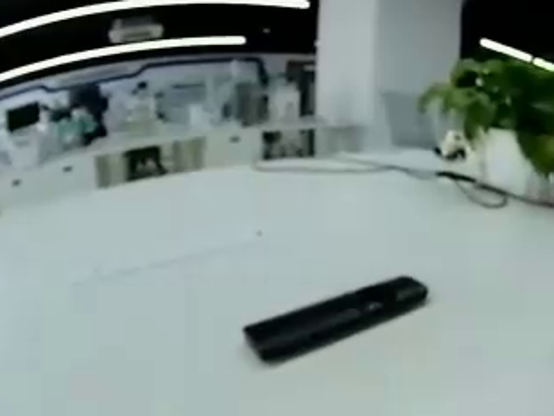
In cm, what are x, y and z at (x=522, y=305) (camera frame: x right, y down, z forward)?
(20.5, 8.0, 26.5)

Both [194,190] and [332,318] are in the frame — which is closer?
[332,318]

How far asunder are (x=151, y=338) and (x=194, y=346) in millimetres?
41

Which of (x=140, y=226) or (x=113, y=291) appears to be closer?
(x=113, y=291)

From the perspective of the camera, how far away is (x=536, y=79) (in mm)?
545

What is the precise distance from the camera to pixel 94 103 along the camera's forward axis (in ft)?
13.48

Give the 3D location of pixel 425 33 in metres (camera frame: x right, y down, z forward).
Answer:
(1.296, -1.719, 3.179)

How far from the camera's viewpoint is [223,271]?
1.254 ft

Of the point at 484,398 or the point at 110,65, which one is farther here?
the point at 110,65

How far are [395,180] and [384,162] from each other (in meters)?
0.23

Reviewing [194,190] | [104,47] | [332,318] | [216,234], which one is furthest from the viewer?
[104,47]

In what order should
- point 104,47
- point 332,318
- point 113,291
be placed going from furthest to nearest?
point 104,47, point 113,291, point 332,318

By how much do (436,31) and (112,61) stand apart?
3770 millimetres

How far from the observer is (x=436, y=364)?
8.37 inches

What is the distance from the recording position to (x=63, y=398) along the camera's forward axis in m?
0.21

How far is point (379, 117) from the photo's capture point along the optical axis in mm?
3190

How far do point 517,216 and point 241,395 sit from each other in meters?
0.51

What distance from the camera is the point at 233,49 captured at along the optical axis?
468.1 centimetres

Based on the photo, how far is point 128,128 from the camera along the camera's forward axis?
4.03 m

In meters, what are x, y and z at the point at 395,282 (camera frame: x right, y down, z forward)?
(0.098, 0.062, 0.303)

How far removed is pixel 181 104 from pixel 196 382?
14.892 feet

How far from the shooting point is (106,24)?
162.73 inches

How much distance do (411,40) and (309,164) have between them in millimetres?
2828
